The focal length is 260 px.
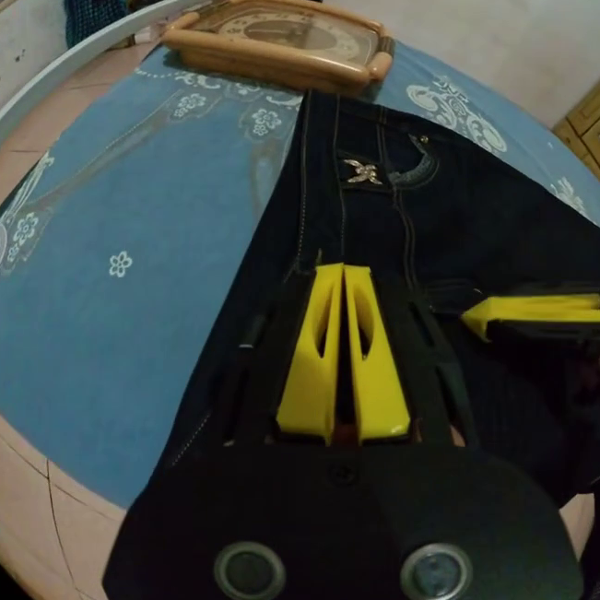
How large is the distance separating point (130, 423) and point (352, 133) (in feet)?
1.473

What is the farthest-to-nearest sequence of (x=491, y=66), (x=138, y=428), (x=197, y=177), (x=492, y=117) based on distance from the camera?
(x=491, y=66), (x=492, y=117), (x=197, y=177), (x=138, y=428)

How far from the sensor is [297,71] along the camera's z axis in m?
0.327

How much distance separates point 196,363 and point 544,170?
0.904 metres

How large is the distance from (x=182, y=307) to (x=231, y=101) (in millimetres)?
336

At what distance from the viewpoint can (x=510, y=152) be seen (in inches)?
17.26

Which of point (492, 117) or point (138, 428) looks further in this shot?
point (492, 117)

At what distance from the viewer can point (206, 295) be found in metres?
0.253

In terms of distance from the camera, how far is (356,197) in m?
0.296

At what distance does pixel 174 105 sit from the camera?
1.061 feet

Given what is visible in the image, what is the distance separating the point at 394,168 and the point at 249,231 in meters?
0.225

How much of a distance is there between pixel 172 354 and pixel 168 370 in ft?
0.053

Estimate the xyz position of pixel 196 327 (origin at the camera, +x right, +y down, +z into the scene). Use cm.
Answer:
(-10.0, 2.7, 24.3)

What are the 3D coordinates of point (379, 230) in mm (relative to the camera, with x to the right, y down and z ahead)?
(91, -80, 284)

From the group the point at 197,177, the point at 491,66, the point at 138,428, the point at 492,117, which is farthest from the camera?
the point at 491,66

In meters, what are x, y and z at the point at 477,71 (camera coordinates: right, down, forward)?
(1.695, -2.301, 1.536)

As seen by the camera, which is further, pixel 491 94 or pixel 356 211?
pixel 491 94

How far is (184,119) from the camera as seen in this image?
318mm

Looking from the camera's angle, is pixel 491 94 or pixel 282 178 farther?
pixel 491 94

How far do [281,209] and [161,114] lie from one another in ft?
0.896

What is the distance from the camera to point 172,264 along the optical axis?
0.257 meters

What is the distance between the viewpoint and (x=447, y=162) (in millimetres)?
346

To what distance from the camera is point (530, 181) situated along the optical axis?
0.384 meters
